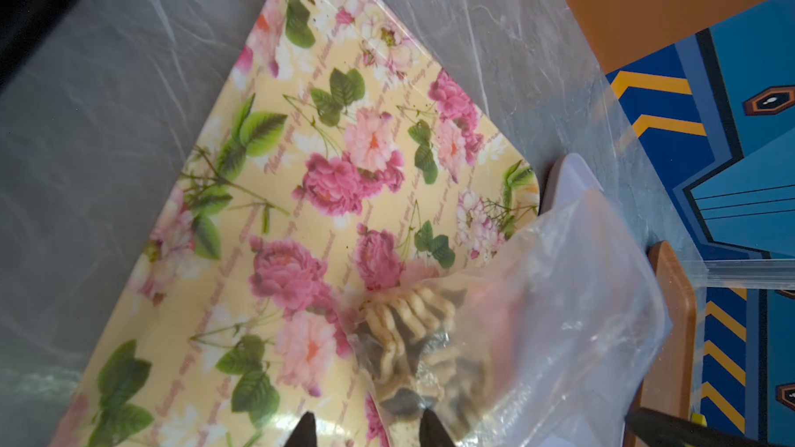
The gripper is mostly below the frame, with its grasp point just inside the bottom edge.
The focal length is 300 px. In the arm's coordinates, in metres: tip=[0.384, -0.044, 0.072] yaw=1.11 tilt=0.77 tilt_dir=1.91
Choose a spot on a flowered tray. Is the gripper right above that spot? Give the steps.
Flowered tray: at (351, 182)
Spot straight below the gripper: (307, 380)
Gap right in the image ≈ 0.022 m
Gap up in the image ≈ 0.091 m
Image right, in the arm's axes = (cos(yaw), sin(yaw)) = (cos(1.11), sin(1.11)) = (0.445, 0.896)
Image up, in the arm's axes = (-sin(yaw), cos(yaw)) = (-0.896, 0.445)
Move = gap right * image right + gap up * image up = 0.022 * (0.445, 0.896) + 0.091 * (-0.896, 0.445) = (-0.072, 0.060) m
Goal = tip + move = (0.384, -0.044) + (-0.072, 0.060) = (0.312, 0.016) m
Length of the move = sqrt((-0.072)^2 + 0.060^2) = 0.094 m
Lined up (within 0.02 m)? 0.094 >= 0.02, so no
